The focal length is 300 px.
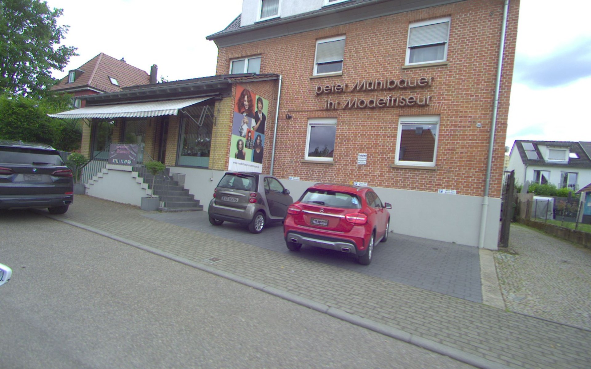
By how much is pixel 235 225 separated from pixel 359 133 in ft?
17.8

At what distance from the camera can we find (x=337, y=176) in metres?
11.3

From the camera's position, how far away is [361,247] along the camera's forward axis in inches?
218

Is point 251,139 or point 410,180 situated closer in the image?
point 410,180

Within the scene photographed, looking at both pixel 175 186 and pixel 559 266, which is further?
pixel 175 186

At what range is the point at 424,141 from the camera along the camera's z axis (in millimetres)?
14137

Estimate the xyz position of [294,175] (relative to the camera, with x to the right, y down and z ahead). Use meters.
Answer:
(-0.11, -0.67, 12.27)

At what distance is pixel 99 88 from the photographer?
27544mm

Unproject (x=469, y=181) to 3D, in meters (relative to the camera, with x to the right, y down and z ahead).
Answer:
(5.24, -0.33, 9.20)

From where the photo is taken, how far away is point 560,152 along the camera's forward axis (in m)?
36.0

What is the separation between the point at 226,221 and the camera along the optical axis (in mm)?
8263

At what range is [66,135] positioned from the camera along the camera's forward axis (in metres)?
17.6

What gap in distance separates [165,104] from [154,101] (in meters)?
1.37

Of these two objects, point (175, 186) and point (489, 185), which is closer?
point (489, 185)

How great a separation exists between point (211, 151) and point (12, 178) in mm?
5837

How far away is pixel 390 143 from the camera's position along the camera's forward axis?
10.4m

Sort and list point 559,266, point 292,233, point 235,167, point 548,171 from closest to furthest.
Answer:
point 292,233, point 559,266, point 235,167, point 548,171

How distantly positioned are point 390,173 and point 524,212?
51.8 feet

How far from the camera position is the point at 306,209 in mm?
5913

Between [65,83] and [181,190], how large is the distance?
28.3 meters

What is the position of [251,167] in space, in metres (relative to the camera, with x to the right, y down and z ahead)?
(-1.80, -0.95, 12.02)

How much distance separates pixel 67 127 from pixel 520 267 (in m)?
21.5

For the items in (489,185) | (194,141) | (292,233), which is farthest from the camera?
(194,141)
